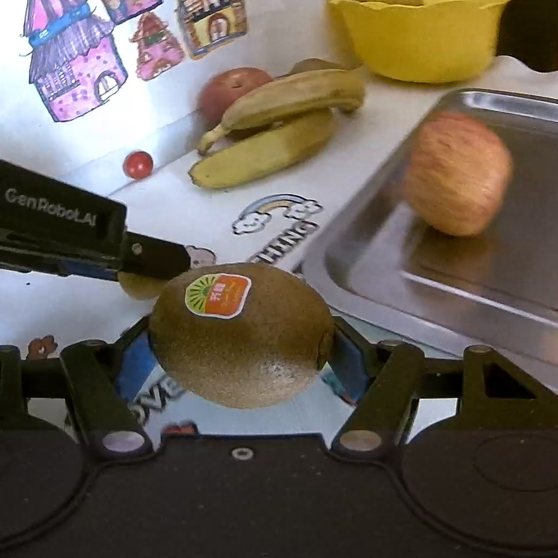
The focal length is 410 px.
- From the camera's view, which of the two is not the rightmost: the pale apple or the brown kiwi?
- The brown kiwi
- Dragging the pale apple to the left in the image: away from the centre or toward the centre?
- Toward the centre
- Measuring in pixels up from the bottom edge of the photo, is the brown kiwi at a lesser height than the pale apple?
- Yes
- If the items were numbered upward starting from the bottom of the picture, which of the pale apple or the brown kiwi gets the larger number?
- The pale apple
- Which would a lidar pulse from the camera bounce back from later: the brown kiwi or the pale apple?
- The pale apple
